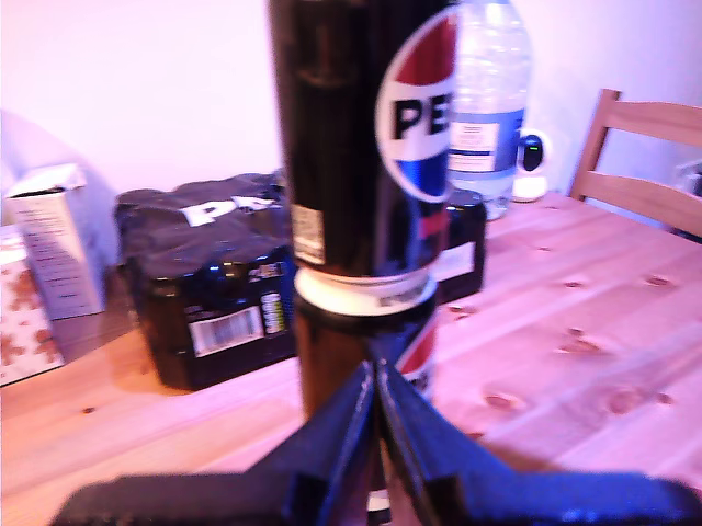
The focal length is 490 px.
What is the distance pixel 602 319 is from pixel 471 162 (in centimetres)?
30.2

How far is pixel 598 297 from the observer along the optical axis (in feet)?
1.98

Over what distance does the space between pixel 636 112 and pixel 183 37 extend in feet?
2.48

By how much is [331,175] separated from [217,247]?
329 millimetres

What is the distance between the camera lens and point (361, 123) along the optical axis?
0.15 m

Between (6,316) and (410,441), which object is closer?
(410,441)

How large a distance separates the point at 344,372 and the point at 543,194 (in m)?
0.80

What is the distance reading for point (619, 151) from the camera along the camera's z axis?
45.32 inches

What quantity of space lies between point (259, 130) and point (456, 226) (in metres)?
0.31

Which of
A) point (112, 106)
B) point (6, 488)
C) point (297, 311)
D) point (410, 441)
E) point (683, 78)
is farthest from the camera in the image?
point (683, 78)

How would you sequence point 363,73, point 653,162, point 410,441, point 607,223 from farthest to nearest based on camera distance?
1. point 653,162
2. point 607,223
3. point 363,73
4. point 410,441

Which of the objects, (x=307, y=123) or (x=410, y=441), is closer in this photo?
(x=410, y=441)

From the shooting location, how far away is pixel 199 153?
0.66m

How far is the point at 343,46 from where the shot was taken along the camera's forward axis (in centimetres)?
14.3

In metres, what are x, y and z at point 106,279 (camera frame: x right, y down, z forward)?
(-0.326, 0.014, 0.647)

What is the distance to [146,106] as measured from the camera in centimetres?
60.4

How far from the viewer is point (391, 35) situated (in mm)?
142

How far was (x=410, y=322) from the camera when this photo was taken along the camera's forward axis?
192 mm

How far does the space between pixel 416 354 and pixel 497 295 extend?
43.6 cm

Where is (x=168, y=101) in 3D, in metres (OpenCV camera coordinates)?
(-0.234, -0.206, 0.614)

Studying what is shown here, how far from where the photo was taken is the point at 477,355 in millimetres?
509

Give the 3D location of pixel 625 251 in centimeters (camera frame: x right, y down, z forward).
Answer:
(38.0, -2.5, 71.0)
